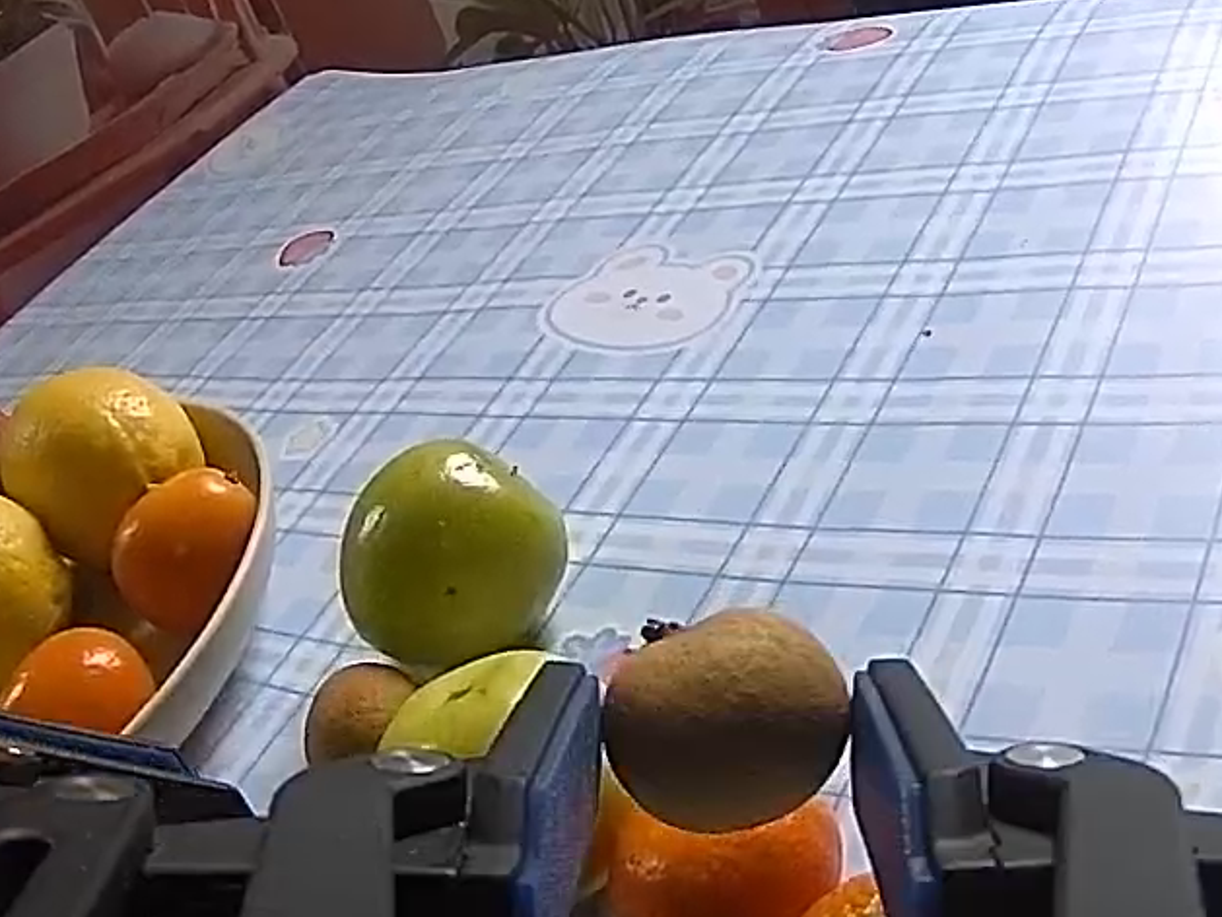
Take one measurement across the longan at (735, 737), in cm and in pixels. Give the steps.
Real size: about 2.1 cm
Opposite edges: (686, 627), (773, 820)
Size in the image = sqrt((773 - 686)^2 + (820 - 627)^2) = 212 px
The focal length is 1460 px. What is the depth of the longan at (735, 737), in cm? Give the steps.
Distance = focal length * real size / size in the image = 1460 * 2.1 / 212 = 14.5 cm
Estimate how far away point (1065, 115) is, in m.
0.420
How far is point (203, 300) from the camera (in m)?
0.540
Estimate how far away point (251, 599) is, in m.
0.319
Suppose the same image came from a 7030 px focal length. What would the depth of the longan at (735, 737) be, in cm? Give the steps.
Distance = focal length * real size / size in the image = 7030 * 2.1 / 212 = 69.6 cm
